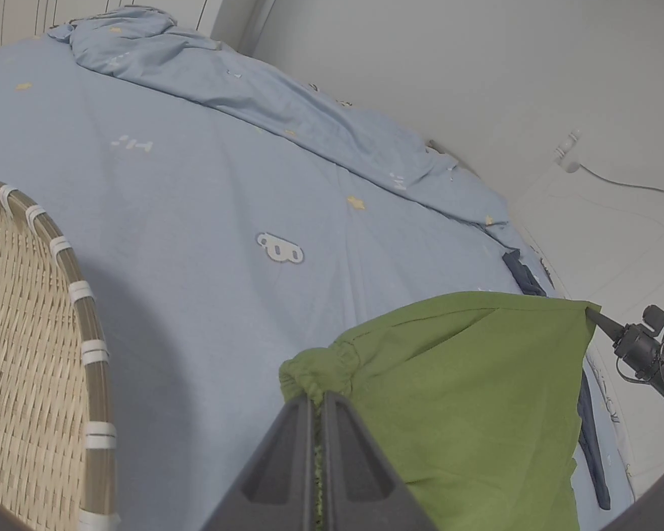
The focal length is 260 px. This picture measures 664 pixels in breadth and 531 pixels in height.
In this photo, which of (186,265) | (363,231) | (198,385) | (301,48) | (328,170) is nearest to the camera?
(198,385)

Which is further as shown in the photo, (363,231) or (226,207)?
(363,231)

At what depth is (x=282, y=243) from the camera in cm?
26.6

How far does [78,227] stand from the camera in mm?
155

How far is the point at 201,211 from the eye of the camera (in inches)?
9.27

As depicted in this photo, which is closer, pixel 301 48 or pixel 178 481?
pixel 178 481

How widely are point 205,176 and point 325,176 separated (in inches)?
7.94

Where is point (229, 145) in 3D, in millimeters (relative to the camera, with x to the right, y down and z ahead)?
(-143, -170, 334)

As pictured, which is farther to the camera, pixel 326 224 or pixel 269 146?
pixel 269 146

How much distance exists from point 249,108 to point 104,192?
1.048ft

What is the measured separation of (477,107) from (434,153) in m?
1.063

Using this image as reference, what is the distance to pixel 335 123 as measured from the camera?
499mm

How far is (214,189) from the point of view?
264 mm

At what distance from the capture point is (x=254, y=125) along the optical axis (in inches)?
16.38

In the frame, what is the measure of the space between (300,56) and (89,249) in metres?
1.430

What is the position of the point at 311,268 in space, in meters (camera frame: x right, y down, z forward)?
(-0.021, 0.003, 0.265)

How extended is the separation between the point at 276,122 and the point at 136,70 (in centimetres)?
28.2

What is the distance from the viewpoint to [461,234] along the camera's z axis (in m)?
0.588

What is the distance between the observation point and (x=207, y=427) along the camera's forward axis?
13.2 cm

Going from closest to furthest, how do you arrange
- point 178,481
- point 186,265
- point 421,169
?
point 178,481
point 186,265
point 421,169

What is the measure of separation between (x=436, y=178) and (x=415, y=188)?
0.103 meters

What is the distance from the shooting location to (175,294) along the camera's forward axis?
173mm

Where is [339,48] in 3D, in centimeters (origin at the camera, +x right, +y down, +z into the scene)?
(5.4, -110.0, 108.9)
